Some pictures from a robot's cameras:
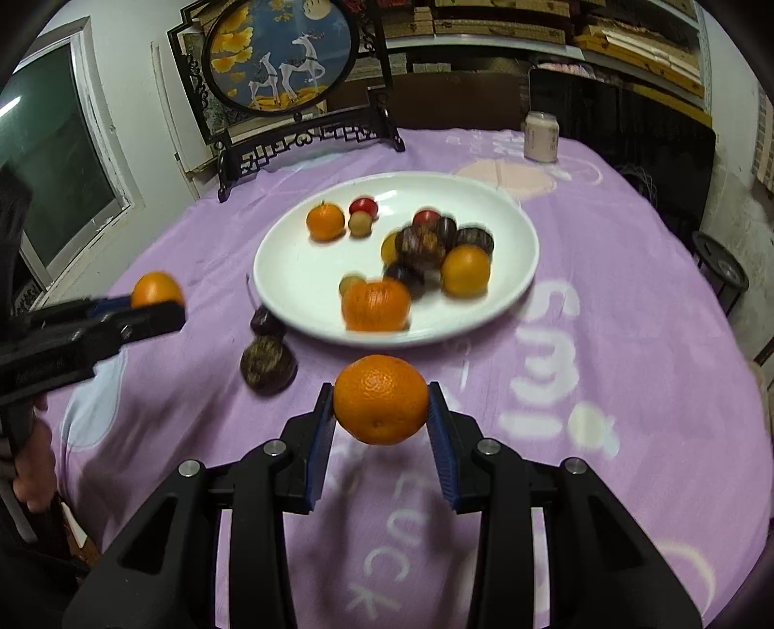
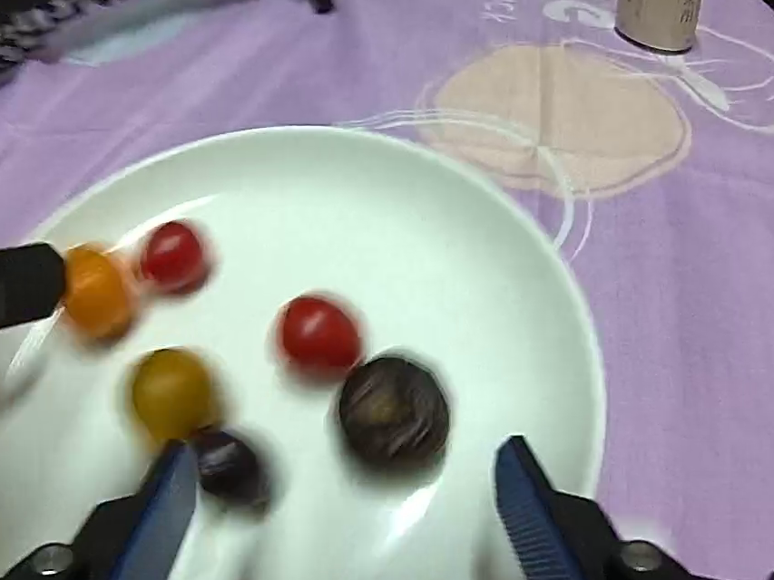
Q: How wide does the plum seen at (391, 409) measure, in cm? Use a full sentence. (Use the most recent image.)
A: From the image, the width of the plum seen at (391, 409) is estimated at 3.5cm.
